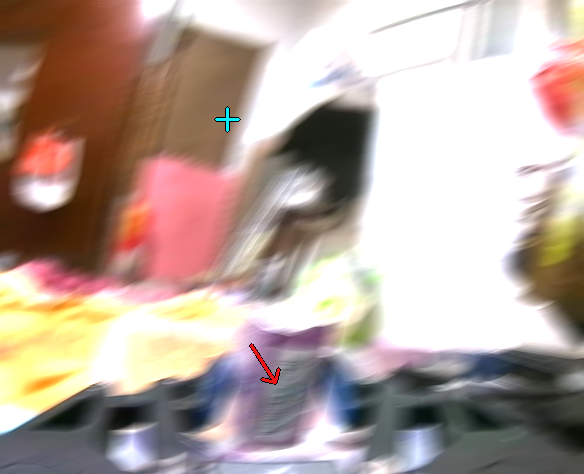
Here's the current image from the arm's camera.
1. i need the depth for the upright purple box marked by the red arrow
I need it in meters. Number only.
0.13
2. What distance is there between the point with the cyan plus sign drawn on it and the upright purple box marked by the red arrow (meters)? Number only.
2.81
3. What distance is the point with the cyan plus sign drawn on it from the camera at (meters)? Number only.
2.70
